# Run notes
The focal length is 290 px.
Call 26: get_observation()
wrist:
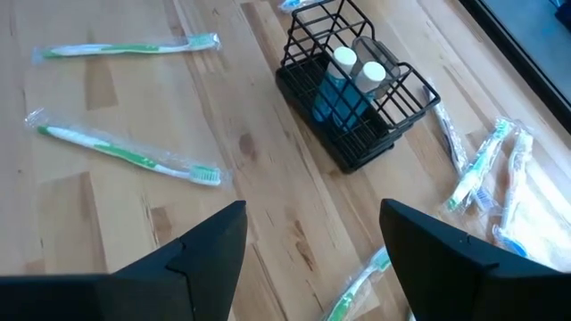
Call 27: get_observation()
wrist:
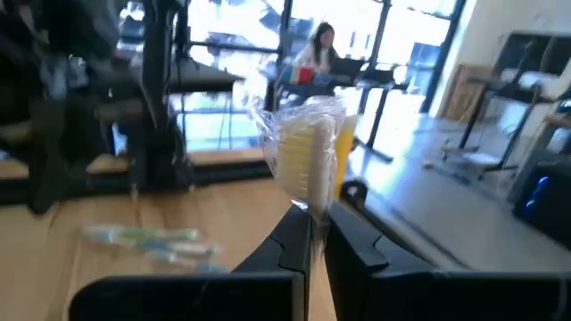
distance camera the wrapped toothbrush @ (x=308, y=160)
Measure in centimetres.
9.6
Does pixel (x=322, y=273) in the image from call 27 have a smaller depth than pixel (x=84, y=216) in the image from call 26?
no
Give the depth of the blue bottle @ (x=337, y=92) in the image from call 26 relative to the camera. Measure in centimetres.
28.1
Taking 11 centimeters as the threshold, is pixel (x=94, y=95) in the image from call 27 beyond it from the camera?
yes
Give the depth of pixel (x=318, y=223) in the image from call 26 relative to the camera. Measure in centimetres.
30.3
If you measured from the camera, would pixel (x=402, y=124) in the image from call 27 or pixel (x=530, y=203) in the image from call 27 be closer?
pixel (x=530, y=203) in the image from call 27
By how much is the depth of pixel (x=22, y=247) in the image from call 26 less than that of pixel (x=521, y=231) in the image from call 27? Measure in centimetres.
199.8
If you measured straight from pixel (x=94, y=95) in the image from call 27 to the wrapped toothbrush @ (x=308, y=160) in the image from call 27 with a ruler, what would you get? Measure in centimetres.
19.7
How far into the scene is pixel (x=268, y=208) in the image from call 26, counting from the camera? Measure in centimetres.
29.8
